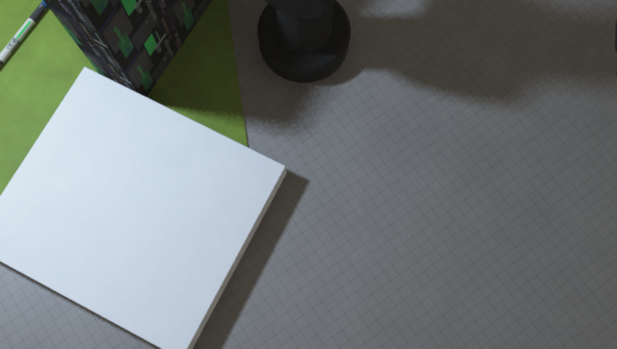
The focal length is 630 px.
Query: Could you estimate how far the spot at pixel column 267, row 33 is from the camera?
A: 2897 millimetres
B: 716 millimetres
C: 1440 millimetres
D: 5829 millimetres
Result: B
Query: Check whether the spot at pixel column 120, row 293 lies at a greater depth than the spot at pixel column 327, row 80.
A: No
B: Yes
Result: A
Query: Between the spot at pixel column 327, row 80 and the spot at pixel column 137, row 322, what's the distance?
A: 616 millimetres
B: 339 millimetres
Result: B
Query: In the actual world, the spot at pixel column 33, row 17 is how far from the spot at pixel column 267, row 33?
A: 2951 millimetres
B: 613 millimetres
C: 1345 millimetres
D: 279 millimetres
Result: D
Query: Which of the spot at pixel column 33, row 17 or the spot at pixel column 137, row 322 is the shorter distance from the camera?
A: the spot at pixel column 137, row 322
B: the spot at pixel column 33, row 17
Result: A
